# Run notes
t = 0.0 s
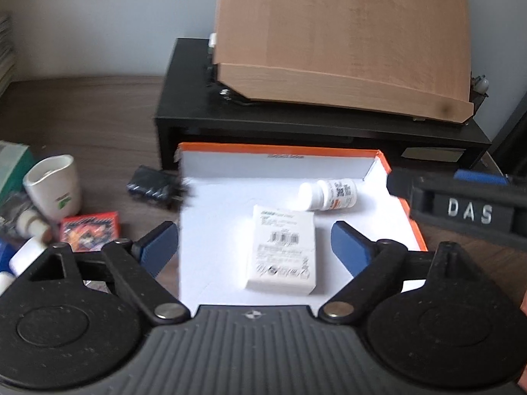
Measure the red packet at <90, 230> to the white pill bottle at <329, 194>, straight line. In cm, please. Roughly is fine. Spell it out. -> twenty-three centimetres
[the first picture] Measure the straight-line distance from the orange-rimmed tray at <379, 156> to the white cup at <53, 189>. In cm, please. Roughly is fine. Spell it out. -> thirty-four centimetres
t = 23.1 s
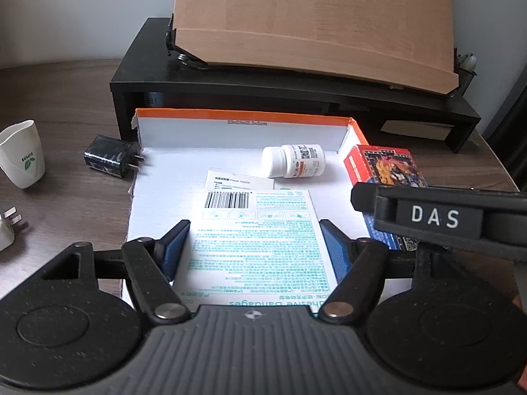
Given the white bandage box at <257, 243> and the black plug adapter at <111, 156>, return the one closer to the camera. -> the white bandage box
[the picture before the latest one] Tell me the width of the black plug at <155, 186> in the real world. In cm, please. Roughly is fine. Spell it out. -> four centimetres
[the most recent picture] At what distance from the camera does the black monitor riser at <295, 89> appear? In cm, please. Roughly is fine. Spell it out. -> twenty-seven centimetres
